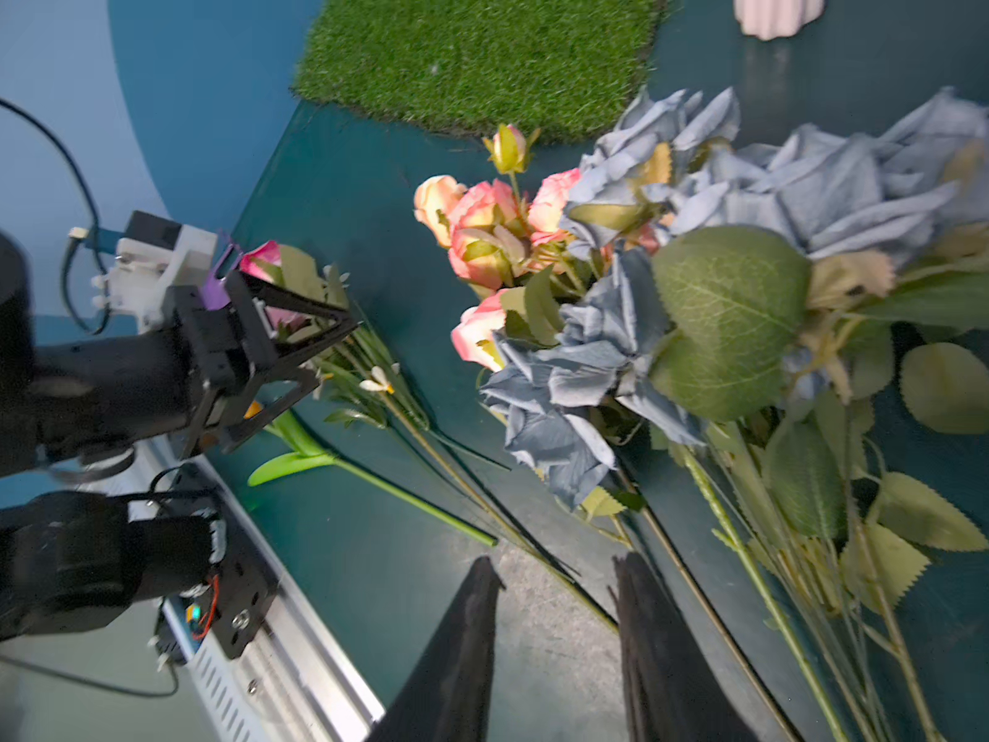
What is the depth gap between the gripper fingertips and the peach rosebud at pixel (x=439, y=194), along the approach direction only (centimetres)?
29.9 centimetres ahead.
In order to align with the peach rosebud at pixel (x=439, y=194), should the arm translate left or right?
Going by the photo, left.
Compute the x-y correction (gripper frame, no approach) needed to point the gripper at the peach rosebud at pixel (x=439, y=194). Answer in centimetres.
The gripper should go 9.3 centimetres to the left and 4.2 centimetres up.
